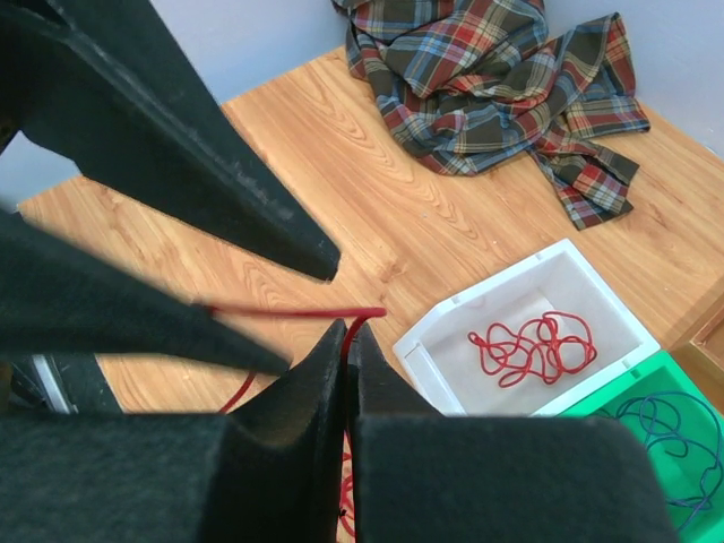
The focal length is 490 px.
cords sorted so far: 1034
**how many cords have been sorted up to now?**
1034 cords

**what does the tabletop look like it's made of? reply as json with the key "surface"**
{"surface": "light brown wood grain"}

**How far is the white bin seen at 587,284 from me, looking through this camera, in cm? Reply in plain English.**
The white bin seen at 587,284 lies at roughly 42.0 centimetres from the camera.

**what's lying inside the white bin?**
a tangled red cord is lying inside the white bin.

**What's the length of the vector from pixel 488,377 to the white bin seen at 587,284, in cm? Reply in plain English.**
A string stretched from pixel 488,377 to the white bin seen at 587,284 would measure 12.2 centimetres.

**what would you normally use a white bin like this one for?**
it's normally used for holding and sorting small items.

